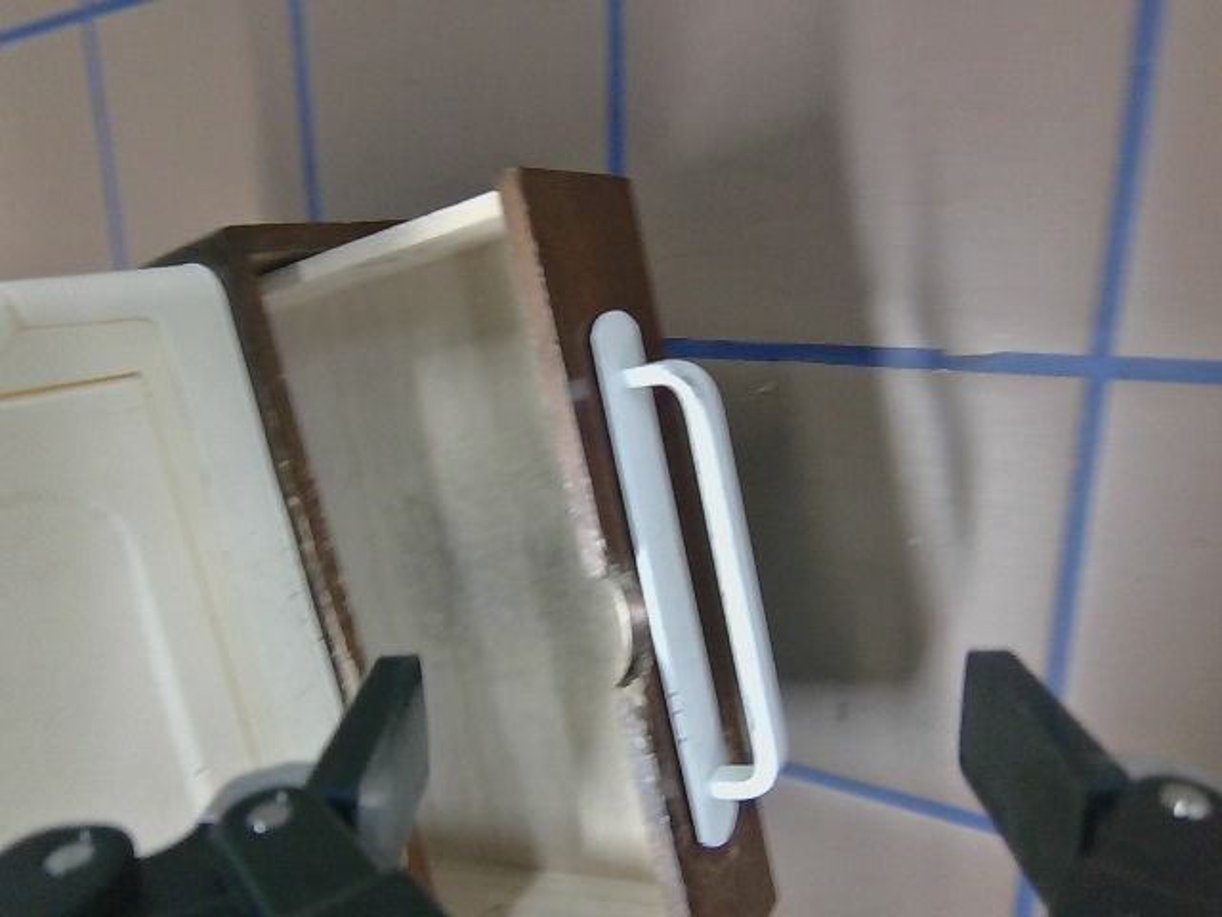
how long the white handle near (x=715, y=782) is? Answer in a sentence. At its longest, the white handle near (x=715, y=782) measures roughly 15.3 cm.
